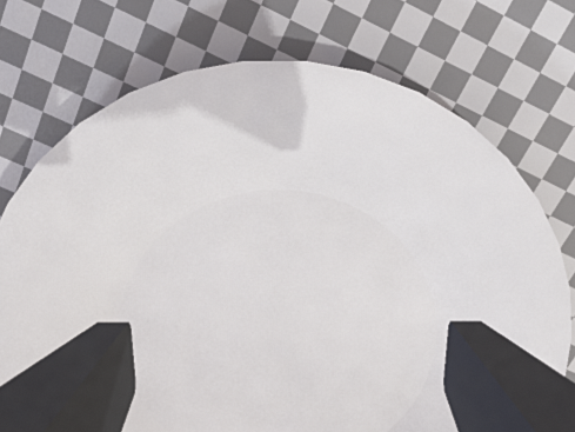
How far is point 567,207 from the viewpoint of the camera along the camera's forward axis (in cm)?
22.8

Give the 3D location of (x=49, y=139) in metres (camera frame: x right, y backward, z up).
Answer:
(-0.089, -0.218, 0.029)

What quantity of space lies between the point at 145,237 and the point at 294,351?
7.8cm

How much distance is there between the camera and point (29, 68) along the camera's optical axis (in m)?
0.210

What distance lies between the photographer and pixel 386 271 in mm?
232

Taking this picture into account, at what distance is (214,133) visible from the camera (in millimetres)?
205

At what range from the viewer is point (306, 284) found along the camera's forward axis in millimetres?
234

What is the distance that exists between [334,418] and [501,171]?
12.9 centimetres

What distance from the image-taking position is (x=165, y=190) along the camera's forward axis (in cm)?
21.6

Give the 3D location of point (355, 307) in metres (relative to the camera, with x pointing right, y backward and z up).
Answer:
(0.028, -0.237, -0.038)

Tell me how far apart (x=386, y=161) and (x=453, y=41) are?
50 millimetres

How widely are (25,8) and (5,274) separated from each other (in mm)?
96

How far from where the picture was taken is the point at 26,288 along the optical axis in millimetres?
221

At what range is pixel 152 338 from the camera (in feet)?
0.792
